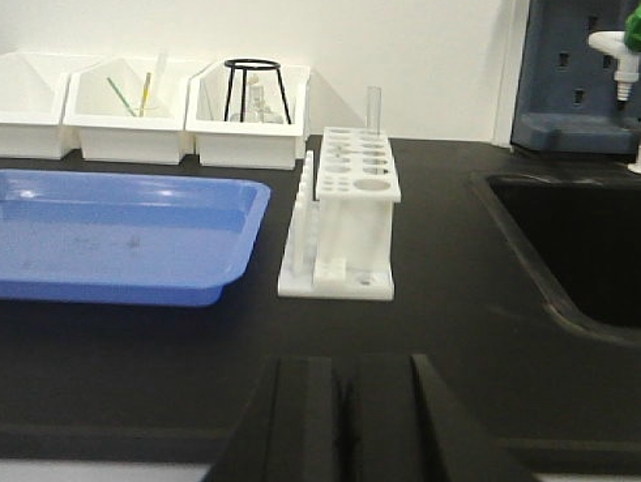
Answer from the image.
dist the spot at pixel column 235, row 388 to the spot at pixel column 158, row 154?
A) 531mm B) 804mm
A
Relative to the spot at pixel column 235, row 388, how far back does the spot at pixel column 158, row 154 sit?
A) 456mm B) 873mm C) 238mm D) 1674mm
A
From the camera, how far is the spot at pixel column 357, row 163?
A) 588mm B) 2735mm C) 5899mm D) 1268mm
A
